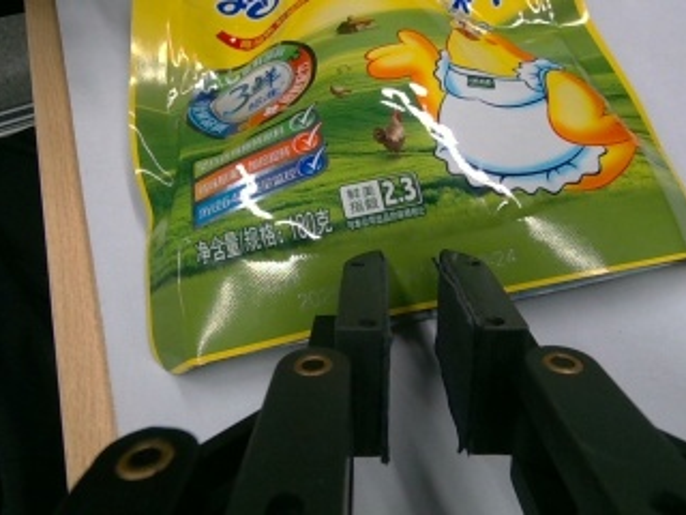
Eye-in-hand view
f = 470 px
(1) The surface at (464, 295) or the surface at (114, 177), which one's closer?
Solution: surface at (464, 295)
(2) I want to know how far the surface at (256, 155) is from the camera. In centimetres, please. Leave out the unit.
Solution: 11.9
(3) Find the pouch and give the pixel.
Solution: (391, 183)
